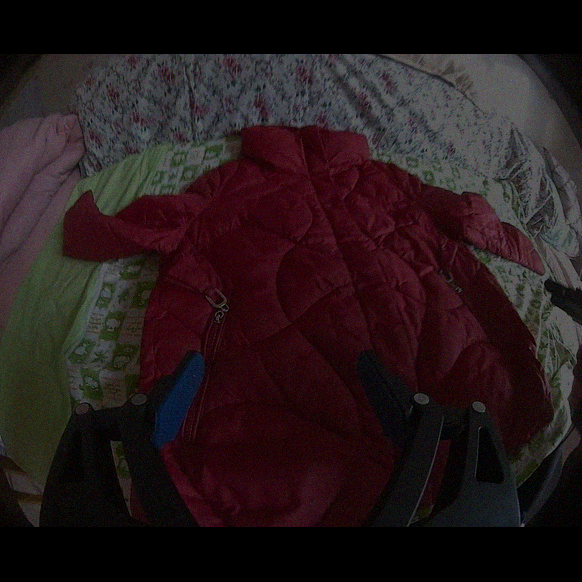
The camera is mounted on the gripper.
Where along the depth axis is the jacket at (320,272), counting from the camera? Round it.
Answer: 10 inches
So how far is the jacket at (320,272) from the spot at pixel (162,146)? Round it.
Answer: 20 inches
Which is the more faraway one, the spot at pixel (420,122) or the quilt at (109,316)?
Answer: The spot at pixel (420,122)
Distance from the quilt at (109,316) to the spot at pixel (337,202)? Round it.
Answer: 15 inches
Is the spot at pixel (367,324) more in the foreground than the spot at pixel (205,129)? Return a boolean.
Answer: True
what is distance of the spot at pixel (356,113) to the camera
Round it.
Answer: 15 inches
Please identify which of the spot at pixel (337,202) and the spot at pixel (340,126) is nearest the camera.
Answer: The spot at pixel (337,202)
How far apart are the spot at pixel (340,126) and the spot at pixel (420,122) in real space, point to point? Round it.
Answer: 9 inches
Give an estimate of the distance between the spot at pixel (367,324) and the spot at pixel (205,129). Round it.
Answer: 21 inches
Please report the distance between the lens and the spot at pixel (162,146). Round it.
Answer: 16 inches
